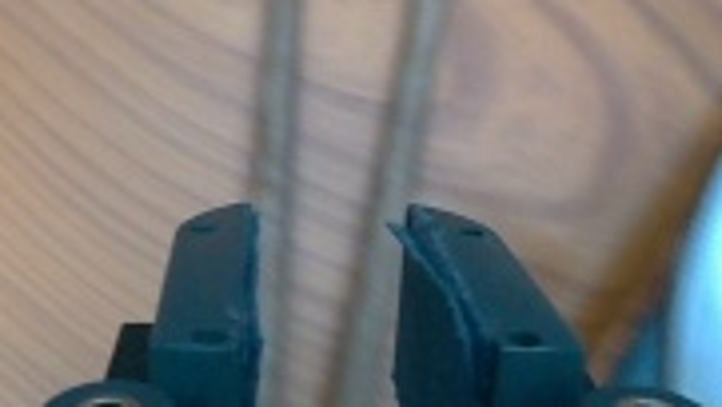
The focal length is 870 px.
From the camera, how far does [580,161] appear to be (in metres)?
0.17

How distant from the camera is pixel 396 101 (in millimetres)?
166

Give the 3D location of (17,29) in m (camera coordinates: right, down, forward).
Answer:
(-0.065, -0.033, 0.160)

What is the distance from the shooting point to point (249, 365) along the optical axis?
3.11 inches

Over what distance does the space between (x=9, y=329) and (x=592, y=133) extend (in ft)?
0.37

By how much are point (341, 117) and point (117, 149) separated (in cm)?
4.2

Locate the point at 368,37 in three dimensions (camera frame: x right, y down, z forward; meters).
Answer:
(0.001, -0.032, 0.171)

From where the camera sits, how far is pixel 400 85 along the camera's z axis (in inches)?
6.59

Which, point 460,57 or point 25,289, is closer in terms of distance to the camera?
point 25,289

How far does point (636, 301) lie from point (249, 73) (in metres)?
0.08

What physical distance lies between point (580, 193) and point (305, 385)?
2.46 inches

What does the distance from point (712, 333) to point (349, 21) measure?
86 mm

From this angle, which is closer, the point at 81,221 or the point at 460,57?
the point at 81,221

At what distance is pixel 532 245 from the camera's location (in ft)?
0.52

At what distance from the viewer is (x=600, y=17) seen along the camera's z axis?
7.13 inches

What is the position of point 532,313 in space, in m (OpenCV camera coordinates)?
(0.015, 0.010, 0.080)

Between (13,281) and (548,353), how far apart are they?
0.10m

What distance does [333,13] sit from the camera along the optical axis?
0.17m

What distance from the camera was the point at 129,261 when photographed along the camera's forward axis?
0.480 ft

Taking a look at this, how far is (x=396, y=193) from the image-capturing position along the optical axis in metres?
0.16
